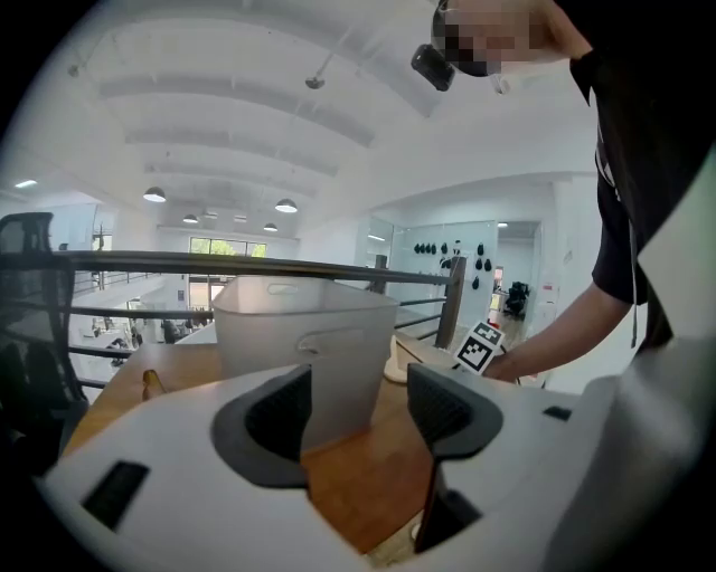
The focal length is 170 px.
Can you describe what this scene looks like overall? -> A gripper is held over a wooden table with a translucent white plastic bin on it, beside a dark railing. A person in a dark short-sleeved top stands on the right, and a bright white room with an arched ceiling and hanging lamps opens up behind.
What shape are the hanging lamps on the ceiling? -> Dome-shaped
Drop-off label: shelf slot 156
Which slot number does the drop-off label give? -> The label gives slot number 156.
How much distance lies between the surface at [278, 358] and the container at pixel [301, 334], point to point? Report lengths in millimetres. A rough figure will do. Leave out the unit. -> 31
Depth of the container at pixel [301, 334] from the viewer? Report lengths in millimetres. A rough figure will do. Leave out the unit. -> 148
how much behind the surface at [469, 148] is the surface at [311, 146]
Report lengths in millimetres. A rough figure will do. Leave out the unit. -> 1596
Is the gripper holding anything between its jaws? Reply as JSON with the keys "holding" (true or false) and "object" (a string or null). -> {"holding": false, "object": null}
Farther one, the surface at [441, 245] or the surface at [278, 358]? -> surface at [441, 245]
